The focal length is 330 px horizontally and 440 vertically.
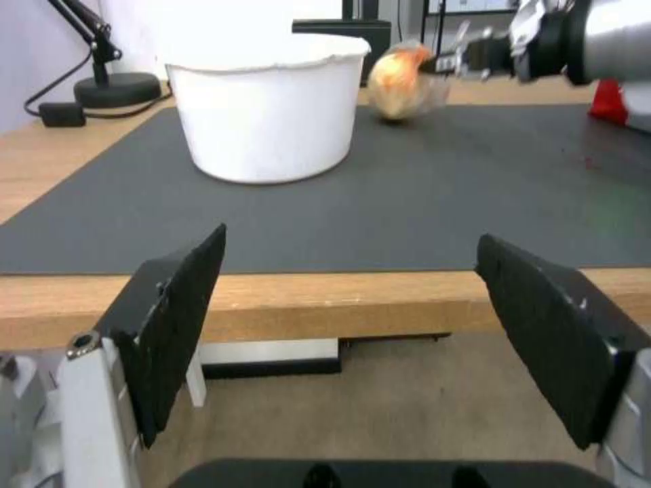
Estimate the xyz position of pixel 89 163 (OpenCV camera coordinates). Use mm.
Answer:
(-269, -72, 377)

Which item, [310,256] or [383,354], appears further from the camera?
[383,354]

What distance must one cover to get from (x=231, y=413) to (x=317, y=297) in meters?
1.034

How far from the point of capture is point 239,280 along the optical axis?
23.0 centimetres

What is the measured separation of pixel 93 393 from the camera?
6.6 cm

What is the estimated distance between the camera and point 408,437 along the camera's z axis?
104.9 centimetres

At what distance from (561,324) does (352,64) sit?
0.909 ft

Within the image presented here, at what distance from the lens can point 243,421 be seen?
1.097 metres

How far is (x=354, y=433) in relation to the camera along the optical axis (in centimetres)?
106.3

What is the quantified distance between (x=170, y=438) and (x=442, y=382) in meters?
0.937

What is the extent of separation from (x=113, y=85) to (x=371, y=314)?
619 millimetres

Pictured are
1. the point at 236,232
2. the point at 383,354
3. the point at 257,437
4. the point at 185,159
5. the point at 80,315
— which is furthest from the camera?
the point at 383,354

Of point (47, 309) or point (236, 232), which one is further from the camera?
point (236, 232)

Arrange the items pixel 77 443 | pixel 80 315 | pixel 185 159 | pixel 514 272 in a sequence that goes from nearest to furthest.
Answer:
pixel 77 443
pixel 514 272
pixel 80 315
pixel 185 159

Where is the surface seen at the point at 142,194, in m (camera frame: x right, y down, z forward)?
(-0.175, -0.037, 0.318)

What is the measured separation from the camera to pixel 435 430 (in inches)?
41.80

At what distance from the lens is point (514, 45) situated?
1.134 ft

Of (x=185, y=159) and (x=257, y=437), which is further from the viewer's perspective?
(x=257, y=437)

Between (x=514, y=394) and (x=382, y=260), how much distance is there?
3.817 feet

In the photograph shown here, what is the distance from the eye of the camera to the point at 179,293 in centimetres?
9.6

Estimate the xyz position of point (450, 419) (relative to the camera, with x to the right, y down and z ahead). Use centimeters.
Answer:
(41.8, 43.0, 108.6)

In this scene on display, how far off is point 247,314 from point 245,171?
14.7 cm

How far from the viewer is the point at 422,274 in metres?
0.235
